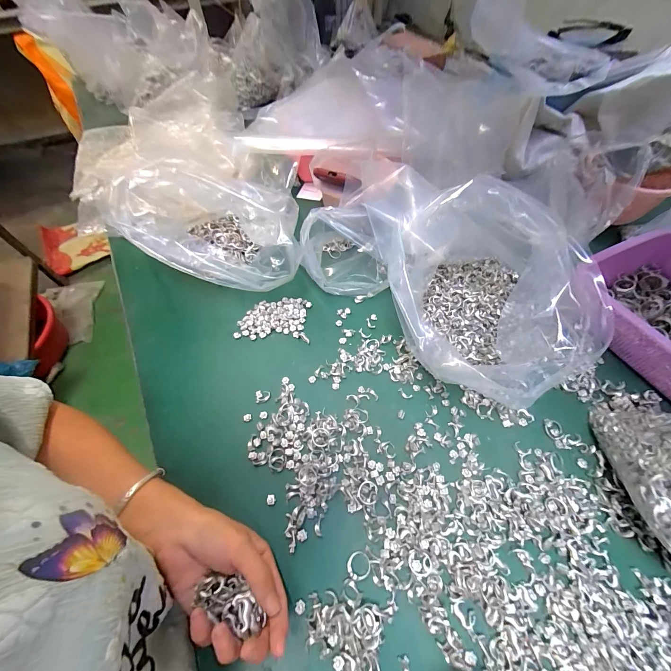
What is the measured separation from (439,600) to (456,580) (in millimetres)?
23

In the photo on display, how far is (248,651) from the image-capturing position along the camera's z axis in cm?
20.8

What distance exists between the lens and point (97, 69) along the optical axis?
0.851 m

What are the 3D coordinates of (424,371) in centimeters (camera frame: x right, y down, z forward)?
(12.0, 4.9, 40.1)

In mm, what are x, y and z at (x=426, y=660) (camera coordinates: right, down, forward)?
(77, 275, 253)

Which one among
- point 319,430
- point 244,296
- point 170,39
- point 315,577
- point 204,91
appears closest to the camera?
point 315,577

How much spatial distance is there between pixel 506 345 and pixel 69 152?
269.5 cm

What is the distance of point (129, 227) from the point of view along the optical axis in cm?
36.3

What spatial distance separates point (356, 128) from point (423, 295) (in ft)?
1.500

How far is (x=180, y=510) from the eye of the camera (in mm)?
262

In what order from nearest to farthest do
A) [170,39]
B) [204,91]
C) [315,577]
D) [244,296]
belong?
1. [315,577]
2. [244,296]
3. [204,91]
4. [170,39]

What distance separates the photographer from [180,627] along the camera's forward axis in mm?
248

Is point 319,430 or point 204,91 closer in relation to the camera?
point 319,430

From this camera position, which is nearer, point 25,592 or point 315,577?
point 25,592

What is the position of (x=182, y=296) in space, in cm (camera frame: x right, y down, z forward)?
(-24.6, -6.3, 48.0)

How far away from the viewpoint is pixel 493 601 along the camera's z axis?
0.885 ft

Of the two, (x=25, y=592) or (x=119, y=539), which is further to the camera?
(x=119, y=539)

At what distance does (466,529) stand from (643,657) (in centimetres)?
15.0

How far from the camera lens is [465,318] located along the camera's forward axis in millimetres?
382

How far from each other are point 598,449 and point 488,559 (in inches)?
7.33

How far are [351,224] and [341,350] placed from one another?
0.606 feet

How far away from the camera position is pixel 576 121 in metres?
0.535

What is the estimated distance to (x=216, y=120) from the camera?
2.202ft
